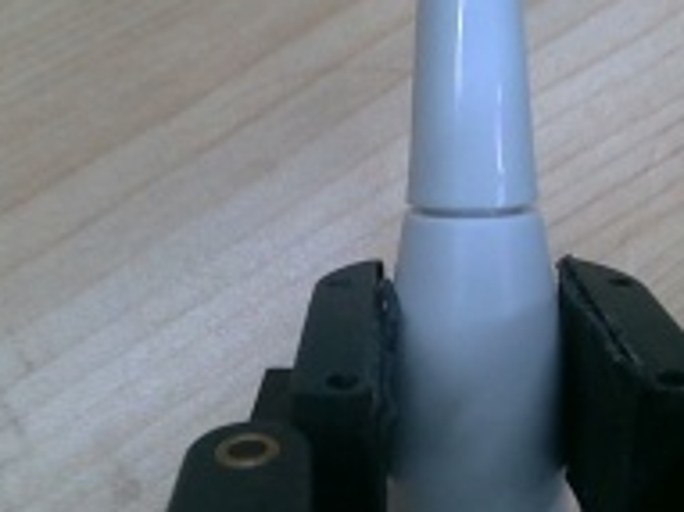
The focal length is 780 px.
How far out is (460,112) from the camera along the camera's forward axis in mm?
90

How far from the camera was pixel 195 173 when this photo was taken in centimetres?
16.3

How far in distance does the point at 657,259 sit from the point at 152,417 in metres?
0.108

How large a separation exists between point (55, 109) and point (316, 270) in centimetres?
6.4

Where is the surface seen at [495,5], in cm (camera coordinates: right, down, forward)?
(1.8, -2.9, 9.0)

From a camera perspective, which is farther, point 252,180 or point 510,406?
point 252,180

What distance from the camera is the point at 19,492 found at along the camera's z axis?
0.151 m

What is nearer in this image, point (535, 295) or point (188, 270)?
point (535, 295)

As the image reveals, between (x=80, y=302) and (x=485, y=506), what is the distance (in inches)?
3.85

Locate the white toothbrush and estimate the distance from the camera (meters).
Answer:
[474, 159], 0.089 meters

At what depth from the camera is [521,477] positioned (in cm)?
9.1

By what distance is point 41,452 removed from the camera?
0.152 metres

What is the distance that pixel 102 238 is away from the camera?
160 millimetres

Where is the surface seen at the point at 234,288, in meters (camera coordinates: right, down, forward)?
(-0.021, 0.007, 0.158)

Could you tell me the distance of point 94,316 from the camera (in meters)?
0.157

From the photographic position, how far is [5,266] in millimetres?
159

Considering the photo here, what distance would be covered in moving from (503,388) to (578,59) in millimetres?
103

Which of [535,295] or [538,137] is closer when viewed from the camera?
[535,295]
